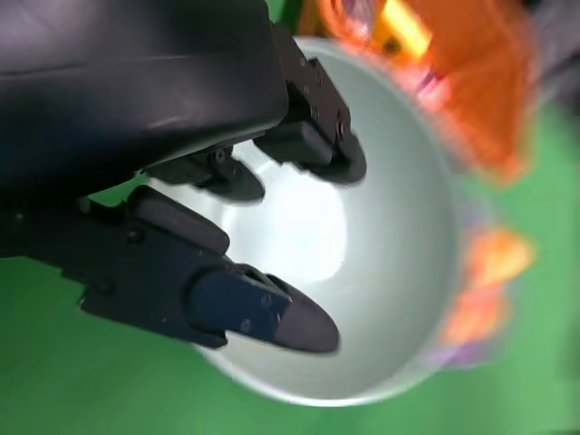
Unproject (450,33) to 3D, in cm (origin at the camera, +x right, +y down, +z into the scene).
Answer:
(17.4, -20.8, 39.4)

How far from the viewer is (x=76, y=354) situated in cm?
20.1

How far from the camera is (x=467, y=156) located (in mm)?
325

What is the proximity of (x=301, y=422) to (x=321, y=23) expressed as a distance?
308 mm

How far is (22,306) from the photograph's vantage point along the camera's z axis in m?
0.190

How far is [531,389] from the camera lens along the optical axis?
475mm

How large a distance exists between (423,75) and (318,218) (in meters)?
0.245

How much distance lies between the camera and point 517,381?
0.458 metres

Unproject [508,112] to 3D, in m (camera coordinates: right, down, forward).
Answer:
(0.232, -0.115, 0.383)

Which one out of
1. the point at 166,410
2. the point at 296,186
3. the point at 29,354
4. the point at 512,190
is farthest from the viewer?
the point at 512,190

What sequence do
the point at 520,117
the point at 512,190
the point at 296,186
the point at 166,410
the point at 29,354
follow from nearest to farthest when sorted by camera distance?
the point at 29,354
the point at 166,410
the point at 296,186
the point at 520,117
the point at 512,190

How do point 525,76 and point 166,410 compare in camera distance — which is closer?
point 166,410

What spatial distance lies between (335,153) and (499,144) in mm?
314

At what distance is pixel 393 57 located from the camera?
38.2cm

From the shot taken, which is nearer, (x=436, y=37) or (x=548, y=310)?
(x=436, y=37)

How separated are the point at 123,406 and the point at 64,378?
0.124 feet

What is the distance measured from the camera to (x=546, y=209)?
0.558m

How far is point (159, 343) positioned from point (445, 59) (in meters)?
0.425

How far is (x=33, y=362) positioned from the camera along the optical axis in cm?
18.9

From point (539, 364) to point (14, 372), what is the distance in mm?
595

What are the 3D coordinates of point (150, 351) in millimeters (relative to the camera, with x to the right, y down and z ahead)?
(-92, 84, 223)

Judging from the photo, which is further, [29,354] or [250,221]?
[250,221]

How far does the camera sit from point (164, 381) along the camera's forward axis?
0.738 feet
